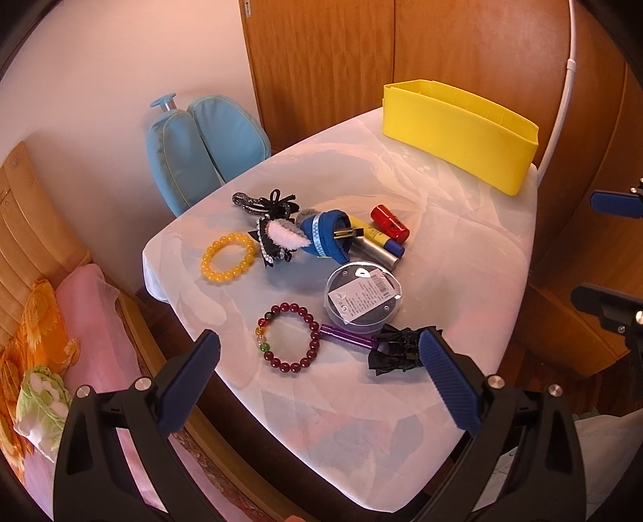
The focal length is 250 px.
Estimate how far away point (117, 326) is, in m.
0.574
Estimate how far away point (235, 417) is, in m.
0.750
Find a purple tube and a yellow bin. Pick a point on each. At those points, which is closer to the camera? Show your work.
Purple tube: at (329, 330), depth ≈ 23.2 cm
Yellow bin: at (461, 127), depth ≈ 34.4 cm
Compare the depths: 23.2 < 34.4
Answer: purple tube
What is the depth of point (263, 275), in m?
0.287
